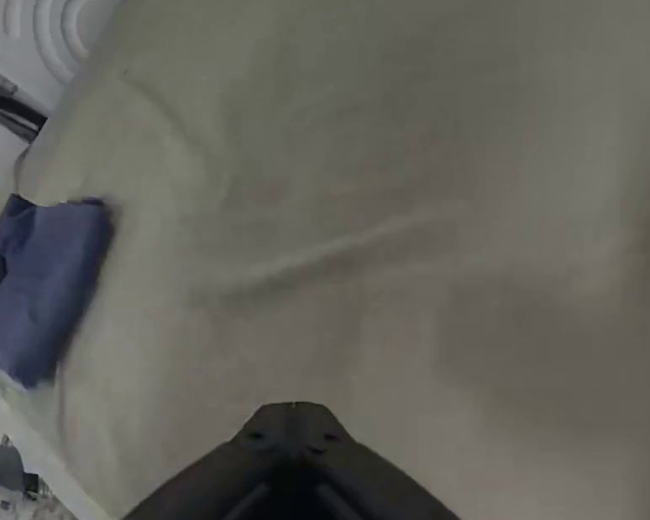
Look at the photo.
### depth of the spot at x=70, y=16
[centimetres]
99.4

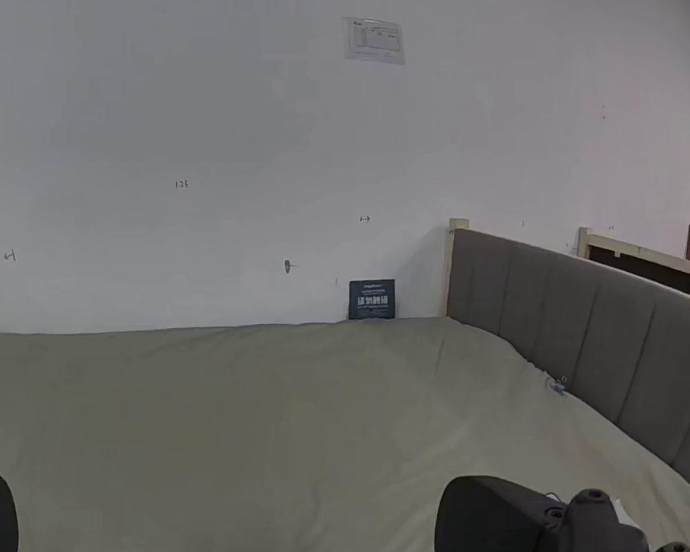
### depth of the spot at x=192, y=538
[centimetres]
38.6

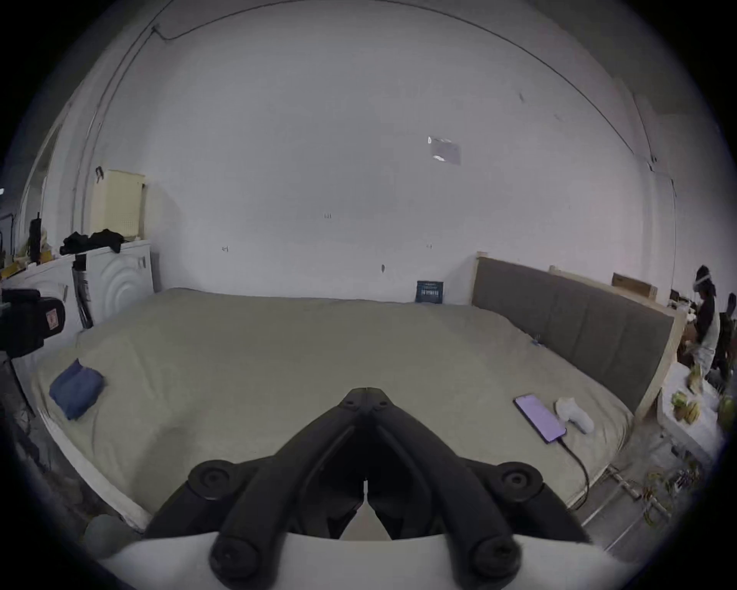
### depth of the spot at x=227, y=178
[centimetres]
102.6

